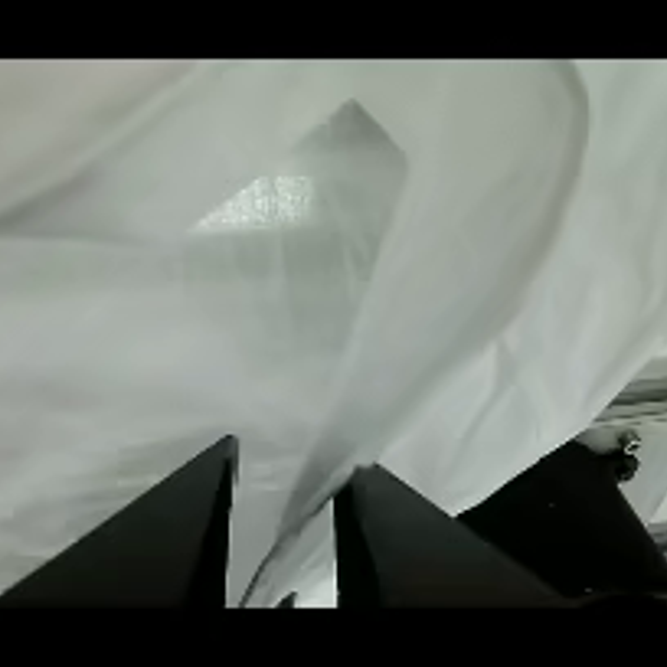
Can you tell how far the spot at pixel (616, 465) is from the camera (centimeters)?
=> 33.9
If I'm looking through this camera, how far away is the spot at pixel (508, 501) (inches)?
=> 12.2
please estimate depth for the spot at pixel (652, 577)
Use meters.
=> 0.280
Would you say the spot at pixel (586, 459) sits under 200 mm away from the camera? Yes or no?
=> no
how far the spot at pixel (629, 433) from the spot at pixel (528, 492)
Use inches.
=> 2.4
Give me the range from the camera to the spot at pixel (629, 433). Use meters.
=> 0.338
